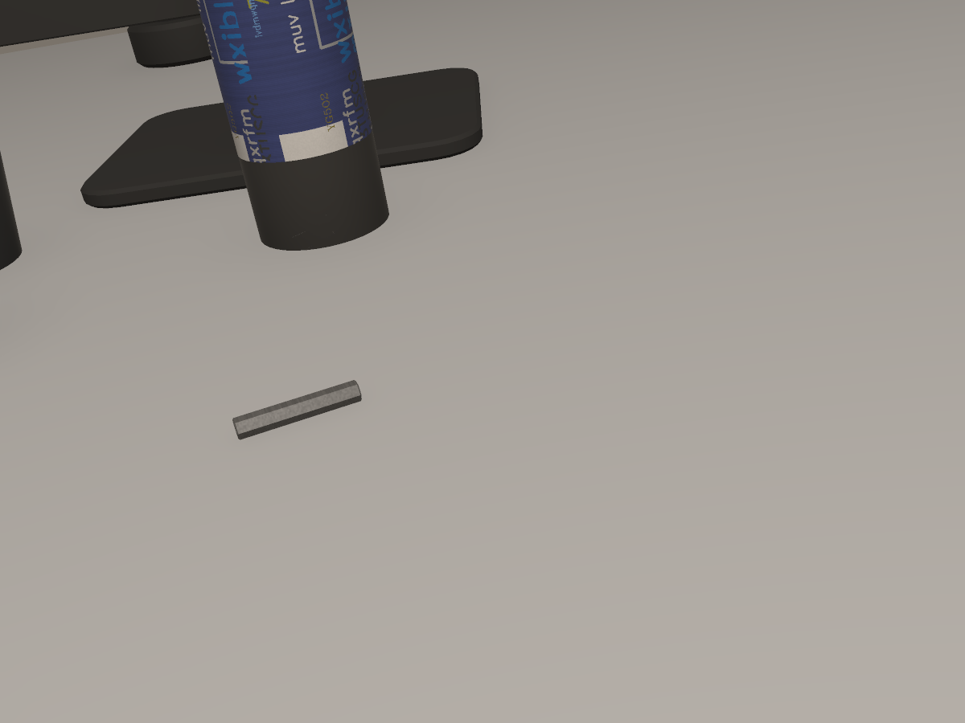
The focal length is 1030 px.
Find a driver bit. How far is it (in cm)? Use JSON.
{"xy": [297, 410], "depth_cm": 31.6}
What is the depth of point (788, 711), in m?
0.195
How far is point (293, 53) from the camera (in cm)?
41.0
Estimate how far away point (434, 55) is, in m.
0.766
